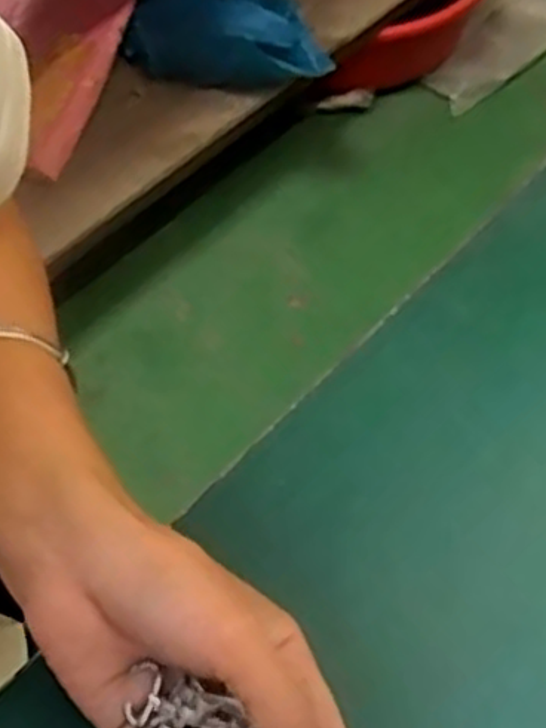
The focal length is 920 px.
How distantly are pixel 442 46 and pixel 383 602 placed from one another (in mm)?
1368

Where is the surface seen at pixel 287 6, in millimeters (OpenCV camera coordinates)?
(19, -469, 1230)

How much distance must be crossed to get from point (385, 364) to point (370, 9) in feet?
3.81

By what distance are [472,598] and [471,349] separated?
0.375 ft

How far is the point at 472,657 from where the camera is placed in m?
0.35

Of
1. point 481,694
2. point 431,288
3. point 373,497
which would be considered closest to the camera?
point 481,694

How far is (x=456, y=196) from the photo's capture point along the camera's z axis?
148.8cm

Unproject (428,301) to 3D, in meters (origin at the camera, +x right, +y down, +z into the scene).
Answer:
(0.072, -0.029, 0.431)

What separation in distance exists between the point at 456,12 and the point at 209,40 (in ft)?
1.66

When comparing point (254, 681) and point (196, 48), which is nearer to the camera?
point (254, 681)

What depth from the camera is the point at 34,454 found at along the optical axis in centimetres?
31.7

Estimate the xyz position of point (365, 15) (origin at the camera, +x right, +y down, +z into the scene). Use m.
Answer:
(0.143, -0.535, 1.439)

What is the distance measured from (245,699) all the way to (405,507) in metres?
0.14

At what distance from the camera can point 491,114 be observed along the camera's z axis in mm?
1526

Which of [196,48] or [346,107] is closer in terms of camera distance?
[196,48]

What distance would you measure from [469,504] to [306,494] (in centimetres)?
6.8

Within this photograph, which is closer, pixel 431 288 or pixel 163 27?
pixel 431 288

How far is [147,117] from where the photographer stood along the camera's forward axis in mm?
1249

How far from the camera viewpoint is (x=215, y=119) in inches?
49.57

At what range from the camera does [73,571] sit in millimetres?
289

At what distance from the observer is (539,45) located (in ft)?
5.20

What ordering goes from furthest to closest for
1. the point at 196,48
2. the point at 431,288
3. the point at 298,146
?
the point at 298,146 > the point at 196,48 > the point at 431,288

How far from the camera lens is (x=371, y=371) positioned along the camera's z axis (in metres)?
0.41
